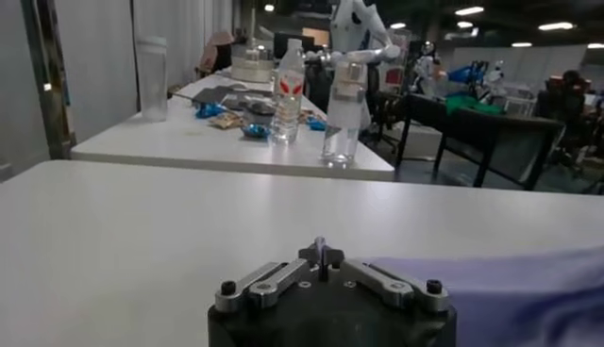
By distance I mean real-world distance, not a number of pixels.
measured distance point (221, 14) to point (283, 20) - 1.25 m
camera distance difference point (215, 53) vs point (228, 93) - 2.82 m
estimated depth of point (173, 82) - 3.65 m
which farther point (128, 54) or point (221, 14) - point (221, 14)
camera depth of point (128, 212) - 0.36 m
